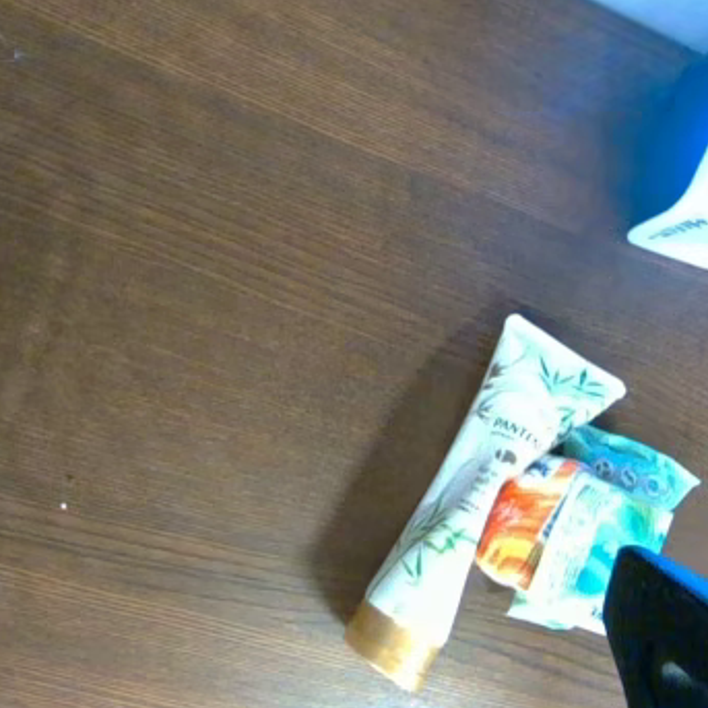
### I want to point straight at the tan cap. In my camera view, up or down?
Down.

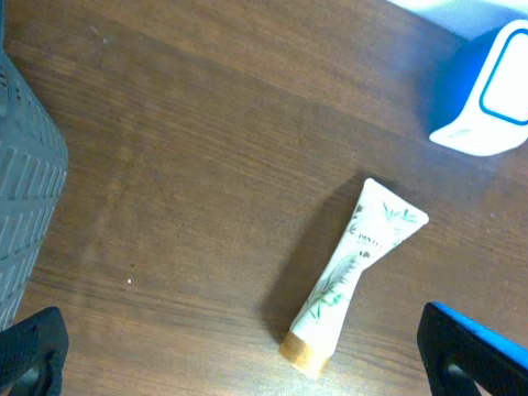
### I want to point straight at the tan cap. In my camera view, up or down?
Down.

